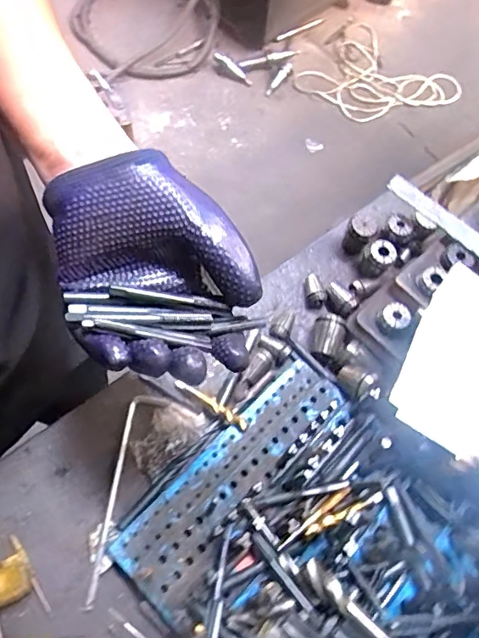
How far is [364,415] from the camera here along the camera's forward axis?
44.5 centimetres

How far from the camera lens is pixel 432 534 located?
1.315ft

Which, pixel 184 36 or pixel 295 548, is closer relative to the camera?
pixel 295 548

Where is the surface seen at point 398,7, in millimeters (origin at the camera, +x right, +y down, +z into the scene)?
(638, -1248, 2068)

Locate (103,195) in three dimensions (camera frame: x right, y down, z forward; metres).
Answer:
(-0.083, -0.076, 0.318)

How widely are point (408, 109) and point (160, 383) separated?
5.618 ft

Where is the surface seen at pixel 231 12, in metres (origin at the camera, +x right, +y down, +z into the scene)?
(-0.028, -1.020, 1.730)

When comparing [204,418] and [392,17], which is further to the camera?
[392,17]

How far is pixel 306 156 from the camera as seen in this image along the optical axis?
1.709 meters

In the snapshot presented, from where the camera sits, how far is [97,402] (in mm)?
467

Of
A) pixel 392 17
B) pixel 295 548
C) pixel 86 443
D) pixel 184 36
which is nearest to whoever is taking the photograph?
pixel 295 548

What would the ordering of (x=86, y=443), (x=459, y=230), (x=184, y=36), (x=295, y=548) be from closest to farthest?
(x=295, y=548)
(x=86, y=443)
(x=459, y=230)
(x=184, y=36)

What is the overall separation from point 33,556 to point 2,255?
24.3 centimetres

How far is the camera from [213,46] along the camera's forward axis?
1783mm

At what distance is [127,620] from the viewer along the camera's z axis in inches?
15.69

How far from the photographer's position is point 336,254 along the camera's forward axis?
0.564m

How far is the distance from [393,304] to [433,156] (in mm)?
1313

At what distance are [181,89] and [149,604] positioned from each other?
1.687 metres

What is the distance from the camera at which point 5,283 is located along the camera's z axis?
344 mm

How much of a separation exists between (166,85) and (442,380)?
1525mm

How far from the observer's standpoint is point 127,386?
476 mm

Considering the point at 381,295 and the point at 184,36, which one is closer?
the point at 381,295

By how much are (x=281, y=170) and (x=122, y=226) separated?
1.470 m
